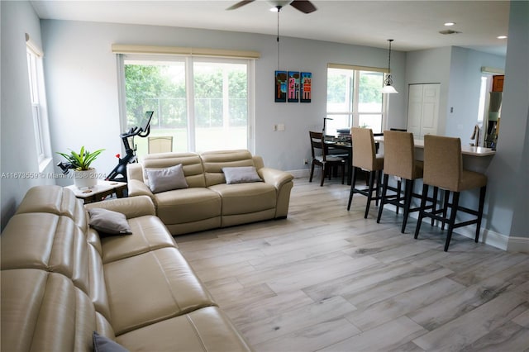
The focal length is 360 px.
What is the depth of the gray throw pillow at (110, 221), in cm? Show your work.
Endpoints: (88, 223), (129, 225)
Real size ≈ 31.5 cm
Apparent size = √((129 - 88)² + (225 - 223)²) = 41 px
Depth = focal length · real size / apparent size = 360 · 31.5 / 41 = 276.6 cm
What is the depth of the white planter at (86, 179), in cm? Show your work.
Endpoints: (73, 178), (97, 178)
Real size ≈ 24.0 cm
Apparent size = 97 - 73 = 24 px
Depth = focal length · real size / apparent size = 360 · 24.0 / 24 = 360.0 cm
